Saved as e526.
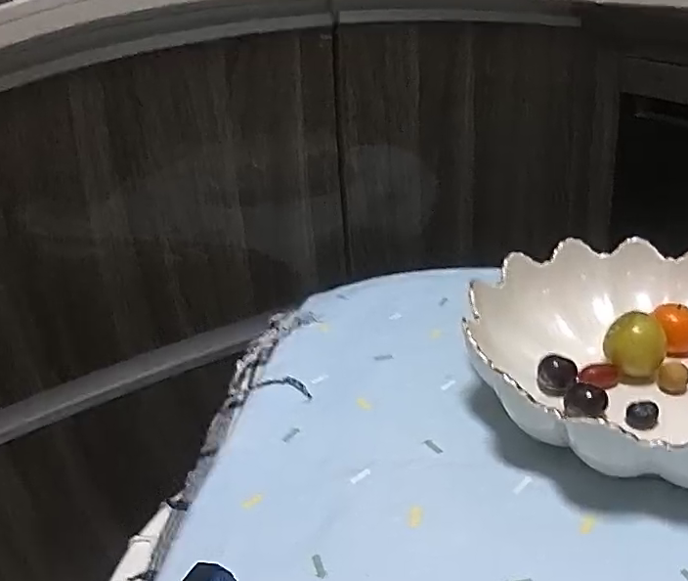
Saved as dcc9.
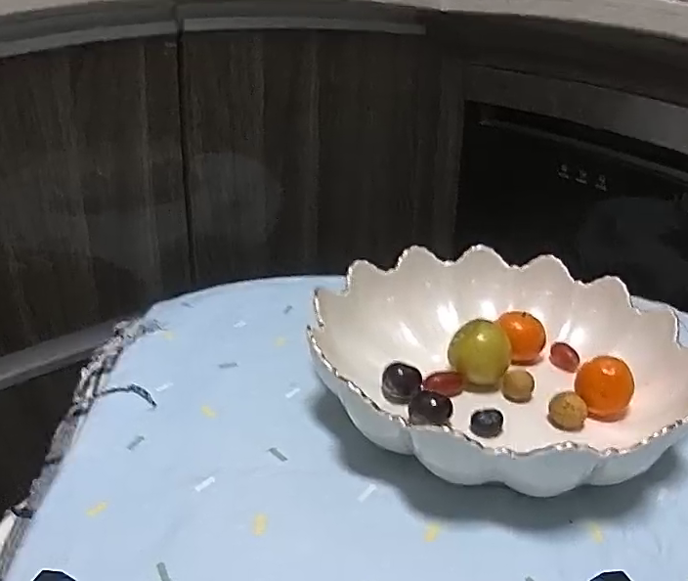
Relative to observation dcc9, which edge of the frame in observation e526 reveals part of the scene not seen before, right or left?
left
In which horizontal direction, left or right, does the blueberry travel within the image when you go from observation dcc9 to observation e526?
right
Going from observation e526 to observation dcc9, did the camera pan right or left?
right
